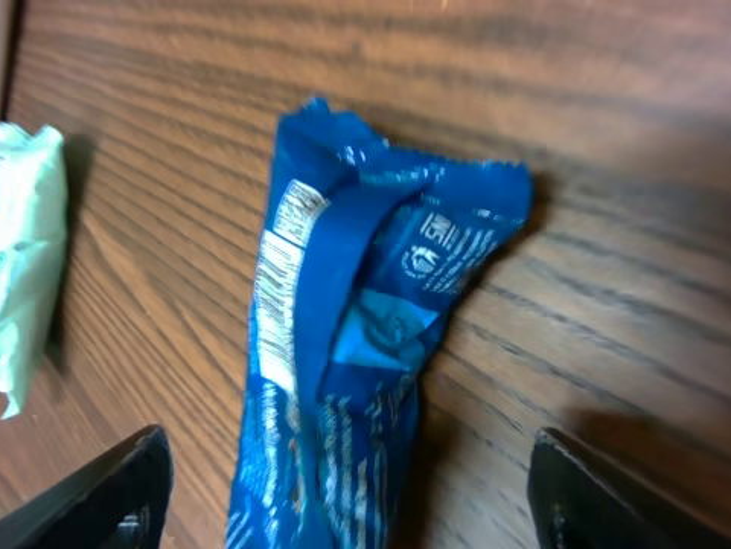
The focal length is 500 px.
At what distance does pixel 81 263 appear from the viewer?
0.701 feet

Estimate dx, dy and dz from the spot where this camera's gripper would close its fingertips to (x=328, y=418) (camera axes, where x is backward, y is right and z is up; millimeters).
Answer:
(-8, -4, 5)

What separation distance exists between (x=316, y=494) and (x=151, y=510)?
0.031 m

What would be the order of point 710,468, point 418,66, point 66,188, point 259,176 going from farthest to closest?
point 66,188 → point 259,176 → point 418,66 → point 710,468

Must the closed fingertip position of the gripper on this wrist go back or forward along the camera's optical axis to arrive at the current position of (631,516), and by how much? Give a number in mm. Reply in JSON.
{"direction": "back", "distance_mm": 32}

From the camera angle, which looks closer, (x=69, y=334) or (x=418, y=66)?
(x=418, y=66)

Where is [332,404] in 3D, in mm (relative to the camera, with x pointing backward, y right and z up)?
(-103, -7, -27)

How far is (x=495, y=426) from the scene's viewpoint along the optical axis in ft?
0.374

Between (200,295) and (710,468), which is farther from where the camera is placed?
(200,295)

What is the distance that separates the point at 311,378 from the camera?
10.2 cm

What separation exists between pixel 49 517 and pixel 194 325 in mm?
115

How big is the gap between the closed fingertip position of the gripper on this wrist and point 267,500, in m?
0.025

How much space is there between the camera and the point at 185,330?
0.175 meters

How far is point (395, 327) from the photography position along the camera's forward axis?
108mm

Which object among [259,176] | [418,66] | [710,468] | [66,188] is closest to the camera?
[710,468]

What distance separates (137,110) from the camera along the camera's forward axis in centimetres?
18.6

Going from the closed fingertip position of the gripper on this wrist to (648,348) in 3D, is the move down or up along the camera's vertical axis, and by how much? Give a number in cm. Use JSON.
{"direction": "up", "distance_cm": 2.0}

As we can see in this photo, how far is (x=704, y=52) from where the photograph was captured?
0.090 meters

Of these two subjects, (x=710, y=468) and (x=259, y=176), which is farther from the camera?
(x=259, y=176)

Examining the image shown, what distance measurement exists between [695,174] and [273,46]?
115mm

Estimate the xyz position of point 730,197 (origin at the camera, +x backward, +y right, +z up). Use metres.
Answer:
(-0.089, 0.065, 0.014)

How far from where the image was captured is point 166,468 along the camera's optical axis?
3.68 inches

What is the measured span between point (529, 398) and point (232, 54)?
0.439ft

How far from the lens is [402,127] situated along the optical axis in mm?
124

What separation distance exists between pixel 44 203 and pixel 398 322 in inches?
6.73

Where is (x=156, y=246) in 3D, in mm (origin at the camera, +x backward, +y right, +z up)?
(-182, -79, 11)

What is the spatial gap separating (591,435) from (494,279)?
3.8 centimetres
